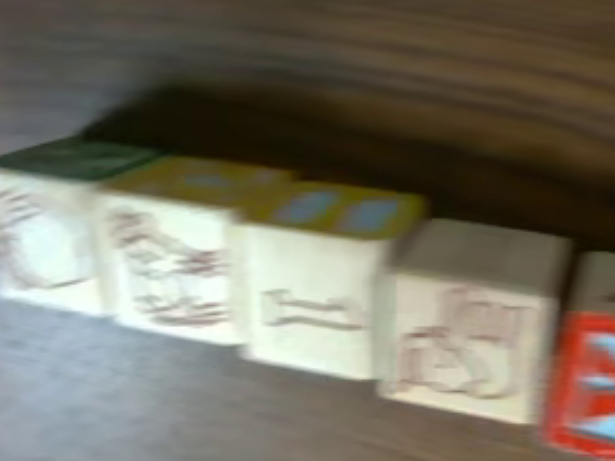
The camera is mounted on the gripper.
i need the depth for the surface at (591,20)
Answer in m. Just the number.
0.130
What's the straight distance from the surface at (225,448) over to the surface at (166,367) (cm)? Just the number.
2.9
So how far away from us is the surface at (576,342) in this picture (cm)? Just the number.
12.0
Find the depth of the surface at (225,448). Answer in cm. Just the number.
20.8
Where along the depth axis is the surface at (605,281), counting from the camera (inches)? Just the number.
5.1
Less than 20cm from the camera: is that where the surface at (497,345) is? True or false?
True.
